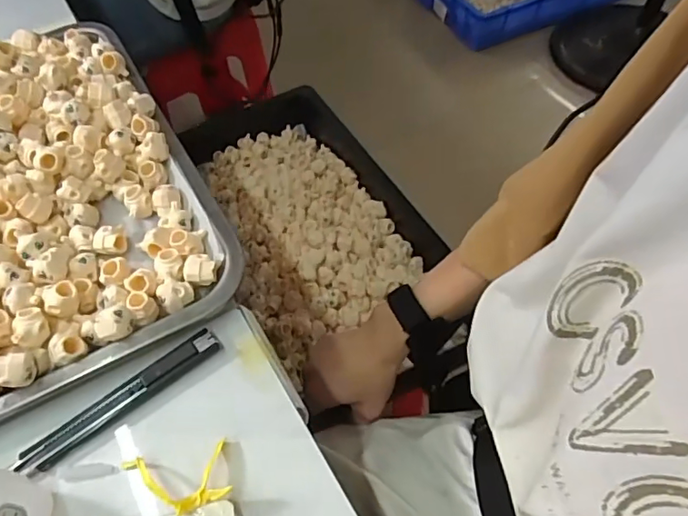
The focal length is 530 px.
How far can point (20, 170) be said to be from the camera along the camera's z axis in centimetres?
34.8

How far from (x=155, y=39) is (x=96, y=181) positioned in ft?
2.02

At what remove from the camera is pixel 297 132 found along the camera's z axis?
773mm

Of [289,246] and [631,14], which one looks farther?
[631,14]

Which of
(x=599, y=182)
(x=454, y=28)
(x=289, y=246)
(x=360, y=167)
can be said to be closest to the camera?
(x=599, y=182)

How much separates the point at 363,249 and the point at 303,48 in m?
1.19

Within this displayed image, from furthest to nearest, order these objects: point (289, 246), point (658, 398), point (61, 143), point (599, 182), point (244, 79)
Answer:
point (244, 79) → point (289, 246) → point (61, 143) → point (599, 182) → point (658, 398)

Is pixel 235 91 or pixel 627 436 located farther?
pixel 235 91

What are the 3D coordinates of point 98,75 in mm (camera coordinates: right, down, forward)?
(-197, -146, 397)

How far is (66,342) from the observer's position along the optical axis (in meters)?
0.28

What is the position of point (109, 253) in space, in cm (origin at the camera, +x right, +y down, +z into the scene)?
(-15.9, -0.3, 33.4)

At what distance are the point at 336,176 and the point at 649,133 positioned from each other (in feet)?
1.50

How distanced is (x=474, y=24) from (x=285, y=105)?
1073 millimetres

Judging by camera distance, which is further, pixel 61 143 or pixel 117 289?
pixel 61 143

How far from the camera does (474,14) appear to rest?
1587 mm

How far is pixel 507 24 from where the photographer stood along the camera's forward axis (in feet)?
5.34

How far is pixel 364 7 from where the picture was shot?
1779 millimetres

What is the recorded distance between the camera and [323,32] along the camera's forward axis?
1.69 meters

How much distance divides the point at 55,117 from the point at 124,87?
59 mm

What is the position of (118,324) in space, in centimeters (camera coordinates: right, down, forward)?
(-13.0, 3.8, 28.5)

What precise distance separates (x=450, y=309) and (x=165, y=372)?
0.754 feet

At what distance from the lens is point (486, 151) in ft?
5.15

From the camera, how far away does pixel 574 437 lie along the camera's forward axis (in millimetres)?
236
